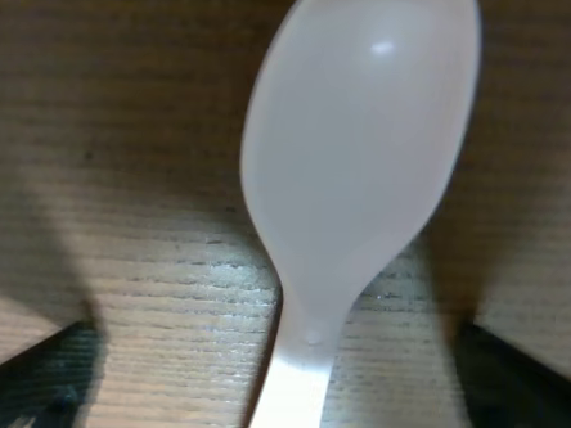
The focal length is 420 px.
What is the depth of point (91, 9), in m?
0.063
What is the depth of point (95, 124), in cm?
7.2
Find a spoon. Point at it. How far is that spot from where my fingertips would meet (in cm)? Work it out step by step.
Where the fingertips would meet: pixel (266, 345), depth ≈ 9.5 cm
Spoon: pixel (363, 98), depth ≈ 6.0 cm
Forward = object depth − fingertip depth = 6.0 − 9.5 = -3.5 cm
Right of the fingertips ≈ 1.4 cm
Down from the fingertips ≈ -4.8 cm
Distance = √(forward² + right² + down²) = √((-3.5)² + 1.4² + (-4.8)²) = 6.1 cm
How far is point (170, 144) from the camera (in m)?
0.074
